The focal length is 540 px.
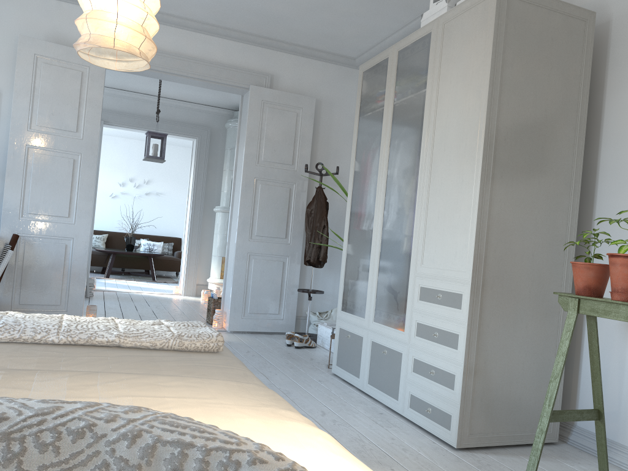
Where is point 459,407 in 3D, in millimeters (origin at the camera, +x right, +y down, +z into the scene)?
(668, 743, 2493)

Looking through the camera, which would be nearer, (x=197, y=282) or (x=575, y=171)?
(x=575, y=171)

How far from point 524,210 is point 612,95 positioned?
0.79m

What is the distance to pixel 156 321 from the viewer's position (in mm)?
1681

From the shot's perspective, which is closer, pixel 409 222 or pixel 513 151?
pixel 513 151

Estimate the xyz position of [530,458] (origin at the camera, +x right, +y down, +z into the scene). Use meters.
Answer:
(0.88, 0.86, 2.20)

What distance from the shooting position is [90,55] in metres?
2.43

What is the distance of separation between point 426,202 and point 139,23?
163 cm

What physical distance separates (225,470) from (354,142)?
3.58 m

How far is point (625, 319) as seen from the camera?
6.65 feet

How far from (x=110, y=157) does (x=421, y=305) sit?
9.94 meters

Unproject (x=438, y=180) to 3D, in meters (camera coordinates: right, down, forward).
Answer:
(0.64, -0.34, 2.82)

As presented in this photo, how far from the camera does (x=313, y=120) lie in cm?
536

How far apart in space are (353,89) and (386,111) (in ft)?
7.67

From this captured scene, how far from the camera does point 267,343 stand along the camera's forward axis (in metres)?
4.78

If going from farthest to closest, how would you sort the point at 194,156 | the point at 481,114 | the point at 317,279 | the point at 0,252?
the point at 194,156 > the point at 317,279 > the point at 0,252 > the point at 481,114

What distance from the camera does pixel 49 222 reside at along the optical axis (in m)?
4.49

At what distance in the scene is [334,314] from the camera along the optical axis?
5.34 meters

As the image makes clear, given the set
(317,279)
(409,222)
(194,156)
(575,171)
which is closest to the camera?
(575,171)

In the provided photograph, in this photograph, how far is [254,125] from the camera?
16.9 ft

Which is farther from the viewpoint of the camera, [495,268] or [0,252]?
[0,252]

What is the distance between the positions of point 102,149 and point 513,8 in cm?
1023

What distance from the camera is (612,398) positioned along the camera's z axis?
2602 millimetres
